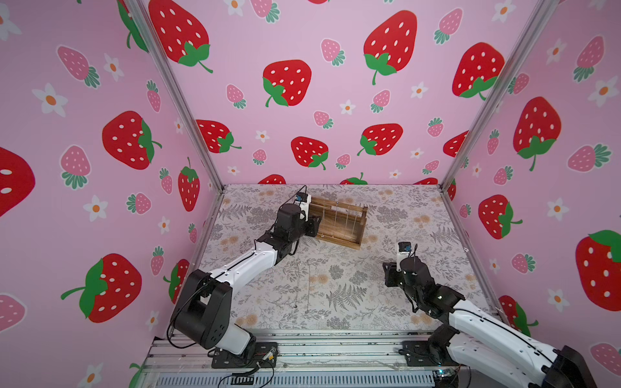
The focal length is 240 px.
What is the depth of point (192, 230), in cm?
101.7
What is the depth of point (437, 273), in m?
0.94
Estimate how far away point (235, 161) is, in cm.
114.5
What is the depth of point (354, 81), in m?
0.89
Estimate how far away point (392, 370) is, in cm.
73.1
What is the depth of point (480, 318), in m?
0.52
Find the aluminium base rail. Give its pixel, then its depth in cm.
(344, 358), 75.3 cm
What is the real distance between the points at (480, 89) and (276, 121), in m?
0.81
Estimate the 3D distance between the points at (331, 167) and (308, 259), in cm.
48.5
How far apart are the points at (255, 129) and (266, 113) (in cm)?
10.8
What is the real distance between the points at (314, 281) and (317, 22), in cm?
89.0
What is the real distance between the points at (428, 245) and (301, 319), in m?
0.61
